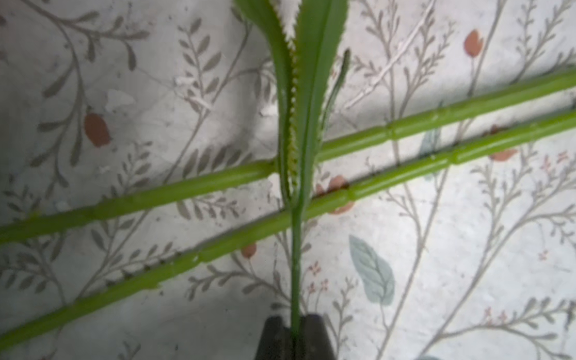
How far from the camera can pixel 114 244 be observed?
11.2 cm

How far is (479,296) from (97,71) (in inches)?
5.52

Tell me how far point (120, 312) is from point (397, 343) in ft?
0.289

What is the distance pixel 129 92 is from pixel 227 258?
58 millimetres

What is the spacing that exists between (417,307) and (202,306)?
0.069m

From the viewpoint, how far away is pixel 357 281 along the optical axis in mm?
116

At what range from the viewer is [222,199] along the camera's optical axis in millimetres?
112

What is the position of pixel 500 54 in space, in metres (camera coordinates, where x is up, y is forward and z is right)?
(0.039, 0.110, 0.070)

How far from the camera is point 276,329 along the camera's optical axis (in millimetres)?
92

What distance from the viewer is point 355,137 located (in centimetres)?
10.8

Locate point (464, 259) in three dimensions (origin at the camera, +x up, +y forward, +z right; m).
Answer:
(-0.023, 0.116, 0.057)

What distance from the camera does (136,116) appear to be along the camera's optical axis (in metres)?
0.108

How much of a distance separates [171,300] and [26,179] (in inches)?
2.26

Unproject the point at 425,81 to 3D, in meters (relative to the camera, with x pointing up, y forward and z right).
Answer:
(0.030, 0.110, 0.045)

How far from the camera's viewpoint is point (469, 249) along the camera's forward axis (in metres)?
0.116

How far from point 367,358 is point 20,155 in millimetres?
125

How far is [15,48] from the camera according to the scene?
0.105m

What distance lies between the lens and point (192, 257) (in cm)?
11.0
